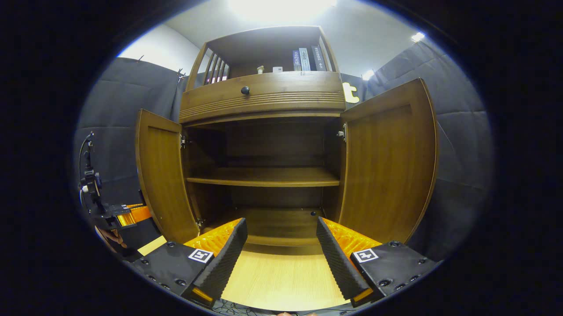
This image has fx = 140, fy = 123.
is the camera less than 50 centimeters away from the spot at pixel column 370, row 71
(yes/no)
no
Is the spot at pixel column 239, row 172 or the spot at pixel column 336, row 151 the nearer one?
the spot at pixel column 336, row 151
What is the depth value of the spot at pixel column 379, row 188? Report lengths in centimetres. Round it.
20 centimeters
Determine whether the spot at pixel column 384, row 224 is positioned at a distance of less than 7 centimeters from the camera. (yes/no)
no
